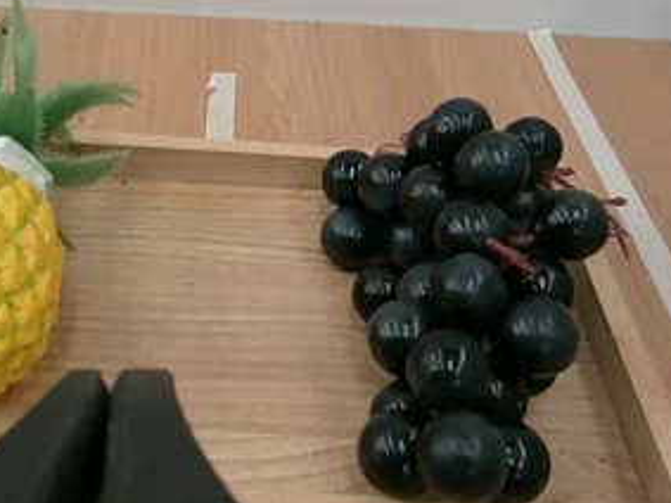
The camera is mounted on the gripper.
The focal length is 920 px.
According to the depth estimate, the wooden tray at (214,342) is 11 in from the camera.
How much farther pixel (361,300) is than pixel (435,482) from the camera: 3 in.
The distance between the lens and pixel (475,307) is 10 in.
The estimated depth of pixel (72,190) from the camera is 13 in.
